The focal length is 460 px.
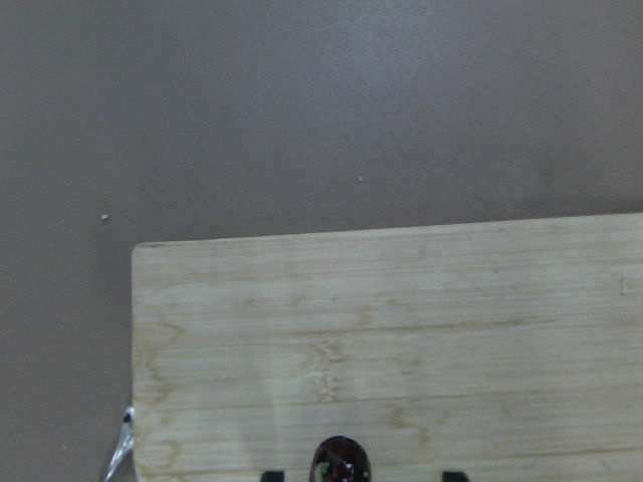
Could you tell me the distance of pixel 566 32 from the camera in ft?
0.69

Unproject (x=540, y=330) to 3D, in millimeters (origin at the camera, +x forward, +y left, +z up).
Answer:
(174, -81, -34)

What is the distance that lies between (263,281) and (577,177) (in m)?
0.14

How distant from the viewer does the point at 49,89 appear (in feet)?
0.69

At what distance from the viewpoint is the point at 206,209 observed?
7.91 inches

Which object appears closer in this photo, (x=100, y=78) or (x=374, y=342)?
(x=374, y=342)

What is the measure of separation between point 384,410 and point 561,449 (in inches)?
2.58

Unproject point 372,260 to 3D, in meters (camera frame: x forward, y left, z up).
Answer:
(0.179, -0.019, -0.008)

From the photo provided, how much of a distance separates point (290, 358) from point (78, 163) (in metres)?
0.13

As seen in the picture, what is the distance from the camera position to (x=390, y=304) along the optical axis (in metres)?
0.18

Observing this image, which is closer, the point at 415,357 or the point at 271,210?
the point at 415,357

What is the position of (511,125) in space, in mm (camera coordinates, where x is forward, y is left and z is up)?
(204, -83, 50)

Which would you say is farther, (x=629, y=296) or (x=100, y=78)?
(x=100, y=78)

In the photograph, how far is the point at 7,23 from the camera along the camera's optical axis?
21.5 cm

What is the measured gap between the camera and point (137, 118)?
20.7cm

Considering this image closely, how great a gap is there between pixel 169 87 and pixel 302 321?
12.2cm

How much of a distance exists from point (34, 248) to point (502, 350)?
19.7cm

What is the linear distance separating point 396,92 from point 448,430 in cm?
14.1

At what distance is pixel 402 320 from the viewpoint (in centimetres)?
17.5

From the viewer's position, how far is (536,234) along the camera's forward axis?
0.18 metres

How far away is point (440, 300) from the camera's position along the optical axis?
17.6 centimetres
